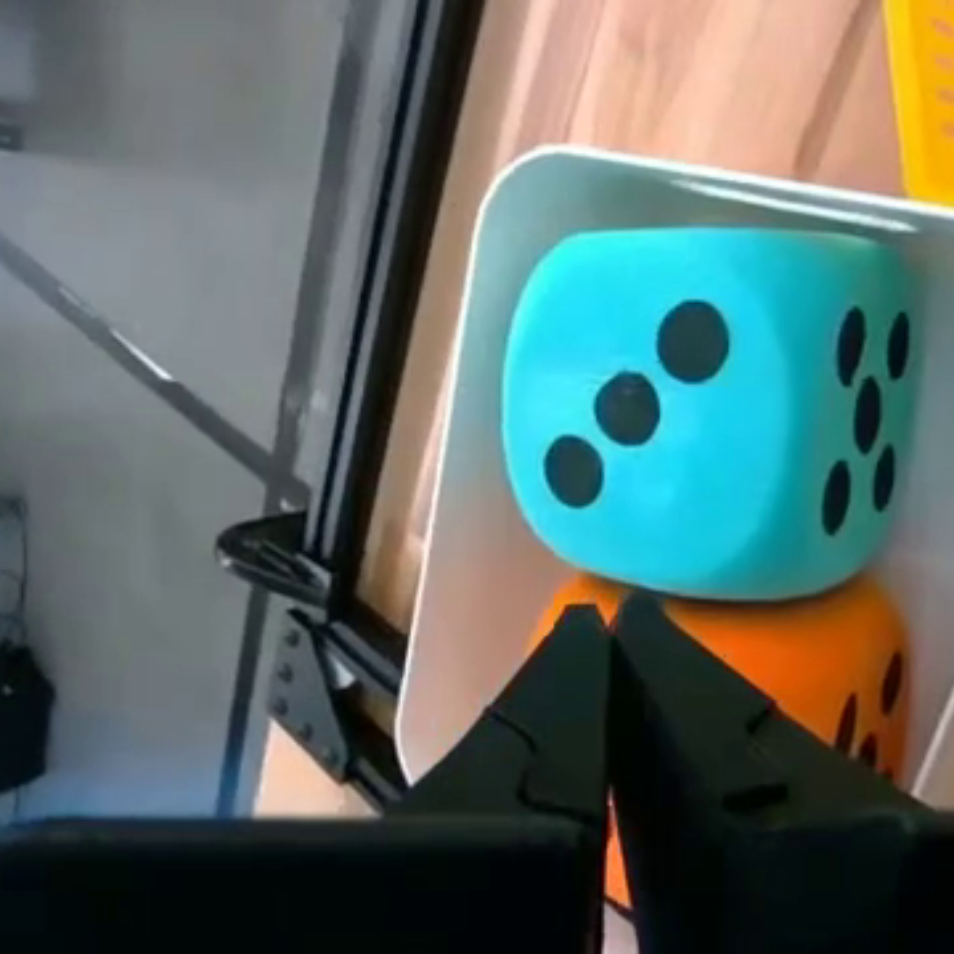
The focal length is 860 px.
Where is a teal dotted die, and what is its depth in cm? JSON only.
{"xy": [708, 385], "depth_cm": 17.7}
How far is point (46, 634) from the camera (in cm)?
284.4
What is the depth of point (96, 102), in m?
2.087
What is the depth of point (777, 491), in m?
0.174
